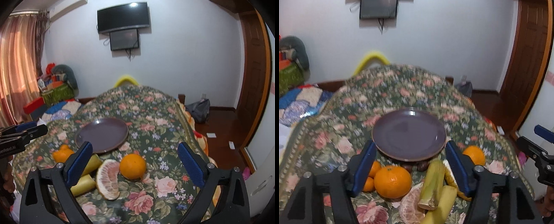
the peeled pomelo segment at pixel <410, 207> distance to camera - 17.1cm
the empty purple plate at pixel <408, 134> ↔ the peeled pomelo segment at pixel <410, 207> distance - 20.2cm
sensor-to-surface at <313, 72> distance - 120.6cm
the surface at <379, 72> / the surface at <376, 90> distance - 16.7cm
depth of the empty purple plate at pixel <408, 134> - 34.6cm
